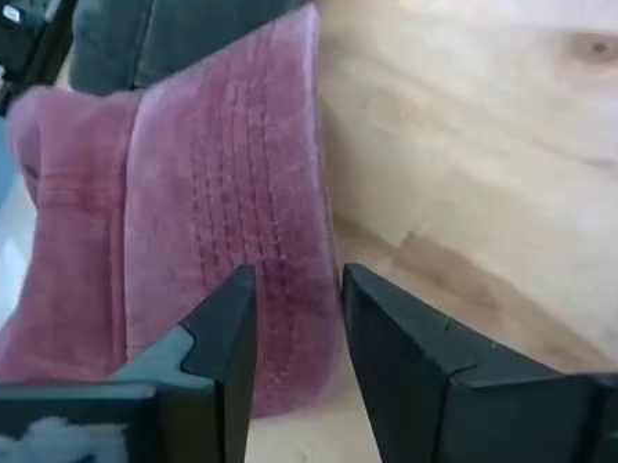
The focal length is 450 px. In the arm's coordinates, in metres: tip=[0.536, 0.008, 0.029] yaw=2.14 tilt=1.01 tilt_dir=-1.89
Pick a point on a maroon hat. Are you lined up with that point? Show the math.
Maroon hat: pixel (185, 201)
Where the gripper would land, going straight down: (386, 304)
Offset right in the image ≈ -0.042 m
Offset up in the image ≈ 0.033 m
Image right, in the arm's axes = (cos(yaw), sin(yaw)) = (cos(2.14), sin(2.14)) = (-0.539, 0.842)
Image up, in the arm's axes = (-sin(yaw), cos(yaw)) = (-0.842, -0.539)
Move = offset right × image right + offset up × image up = -0.042 × (-0.539, 0.842) + 0.033 × (-0.842, -0.539) = (-0.005, -0.053) m
New position = tip + move = (0.536, 0.008) + (-0.005, -0.053) = (0.531, -0.045) m
Length of the move = √((-0.005)² + (-0.053)²) = 0.053 m
Lined up (within 0.02 m)? 0.053 ≥ 0.02, so no
